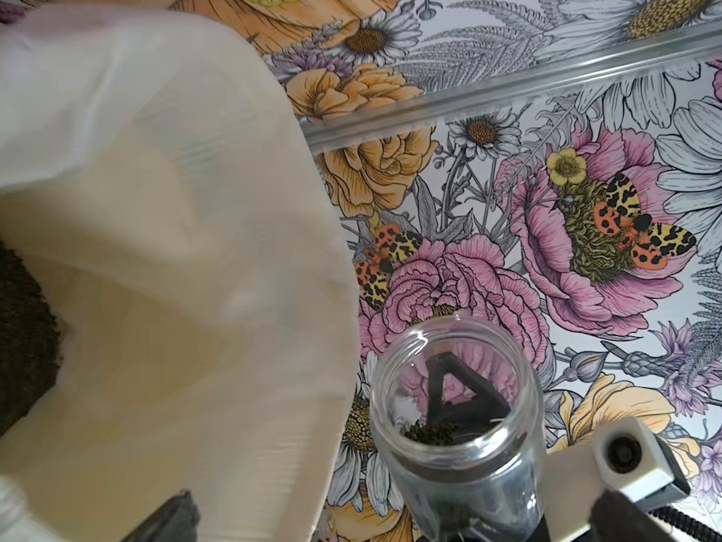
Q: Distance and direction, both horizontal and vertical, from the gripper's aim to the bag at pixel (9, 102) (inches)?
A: 4.8 in left, then 3.1 in up
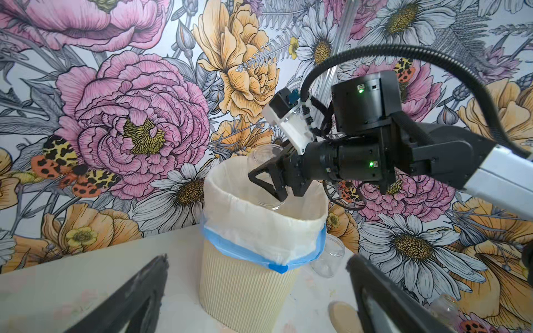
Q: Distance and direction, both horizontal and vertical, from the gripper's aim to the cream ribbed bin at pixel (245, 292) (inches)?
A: 1.2 in left, then 11.2 in down
